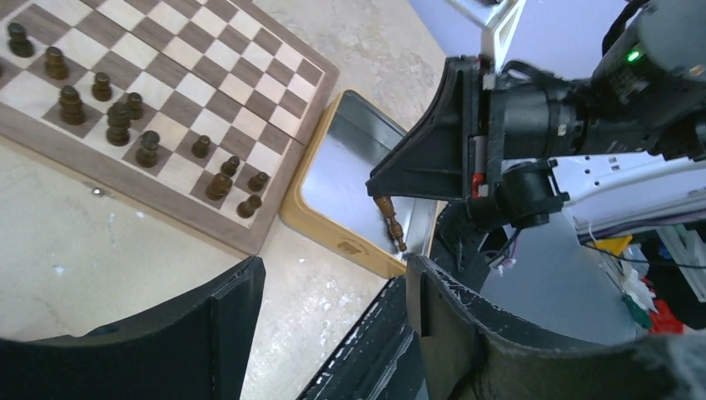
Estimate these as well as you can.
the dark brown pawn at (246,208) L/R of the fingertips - left
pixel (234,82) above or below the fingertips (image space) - above
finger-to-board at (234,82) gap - 316 millimeters
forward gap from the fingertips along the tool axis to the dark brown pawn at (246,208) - 145 millimeters
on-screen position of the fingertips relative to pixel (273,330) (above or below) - above
